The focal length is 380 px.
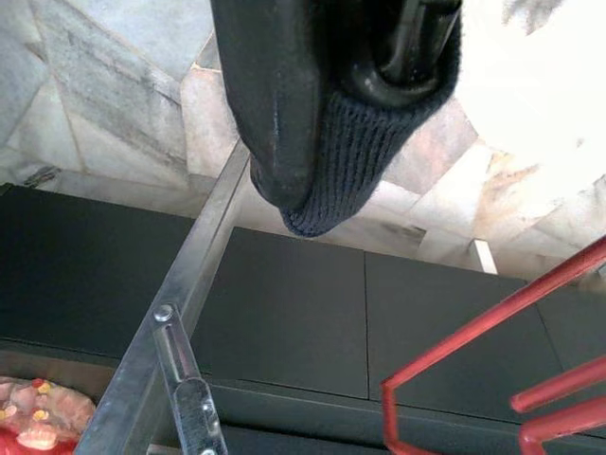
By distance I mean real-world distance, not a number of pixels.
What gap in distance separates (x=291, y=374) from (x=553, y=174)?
0.737 m

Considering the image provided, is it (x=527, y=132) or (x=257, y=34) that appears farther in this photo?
(x=527, y=132)

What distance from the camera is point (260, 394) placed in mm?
528

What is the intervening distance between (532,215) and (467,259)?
192 millimetres

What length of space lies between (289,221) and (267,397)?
50.1 centimetres

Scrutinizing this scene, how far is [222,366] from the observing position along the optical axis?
1.783 feet

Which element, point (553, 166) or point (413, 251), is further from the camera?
point (413, 251)

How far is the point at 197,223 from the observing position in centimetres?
22.1

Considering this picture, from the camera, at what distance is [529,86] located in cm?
72.5

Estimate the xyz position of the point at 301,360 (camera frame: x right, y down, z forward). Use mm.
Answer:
(-1, 197, 572)

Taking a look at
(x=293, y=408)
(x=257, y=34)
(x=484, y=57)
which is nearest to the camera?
(x=257, y=34)

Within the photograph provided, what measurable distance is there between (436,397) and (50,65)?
0.952 metres

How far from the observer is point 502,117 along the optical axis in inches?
30.31

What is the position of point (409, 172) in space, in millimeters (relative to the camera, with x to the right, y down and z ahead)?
(247, -132, 877)

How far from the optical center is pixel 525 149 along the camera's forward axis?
815 millimetres

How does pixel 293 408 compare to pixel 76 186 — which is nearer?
pixel 293 408

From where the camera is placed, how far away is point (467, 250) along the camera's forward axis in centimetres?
103.1

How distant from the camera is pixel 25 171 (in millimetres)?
960

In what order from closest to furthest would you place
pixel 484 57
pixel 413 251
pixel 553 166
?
pixel 484 57 → pixel 553 166 → pixel 413 251

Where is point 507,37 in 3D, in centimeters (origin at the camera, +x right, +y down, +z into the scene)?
(36.6, -34.2, 67.0)

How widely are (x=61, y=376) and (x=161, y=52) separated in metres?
0.597

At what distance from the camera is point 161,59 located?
2.452 ft

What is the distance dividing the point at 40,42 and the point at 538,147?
1.043 meters
